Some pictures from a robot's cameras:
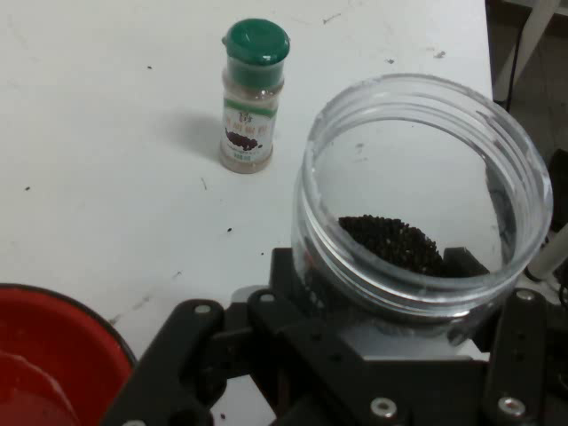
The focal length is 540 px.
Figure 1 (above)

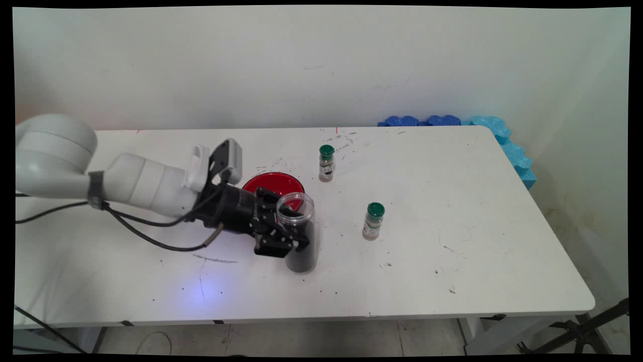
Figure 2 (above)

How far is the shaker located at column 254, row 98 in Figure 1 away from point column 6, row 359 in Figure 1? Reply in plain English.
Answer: Looks like 7.6 inches.
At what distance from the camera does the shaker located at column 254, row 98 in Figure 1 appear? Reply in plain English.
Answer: The shaker located at column 254, row 98 in Figure 1 sits about 12.6 inches away.
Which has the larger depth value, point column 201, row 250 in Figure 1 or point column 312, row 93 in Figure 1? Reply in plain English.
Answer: It's point column 312, row 93 in Figure 1.
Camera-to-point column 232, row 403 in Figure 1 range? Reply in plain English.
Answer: Its depth is about 11.6 inches.
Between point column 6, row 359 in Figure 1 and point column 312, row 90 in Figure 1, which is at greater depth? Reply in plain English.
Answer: Point column 312, row 90 in Figure 1 lies farther out.
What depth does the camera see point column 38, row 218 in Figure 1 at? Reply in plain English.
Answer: 13.6 inches, roughly.
